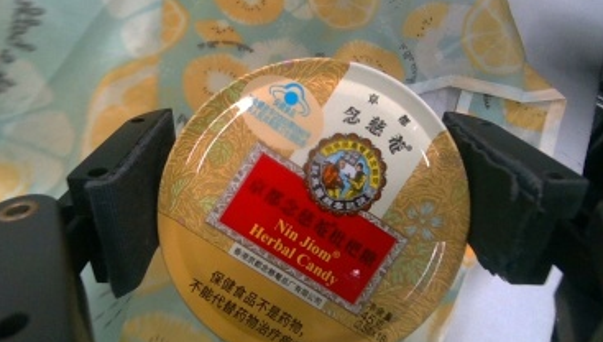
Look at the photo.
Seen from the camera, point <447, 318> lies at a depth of 18.9 cm.
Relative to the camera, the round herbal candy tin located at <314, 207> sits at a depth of 7.1 cm.
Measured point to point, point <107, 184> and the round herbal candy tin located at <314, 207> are 3.8 cm apart.
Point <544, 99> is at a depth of 21.8 cm.
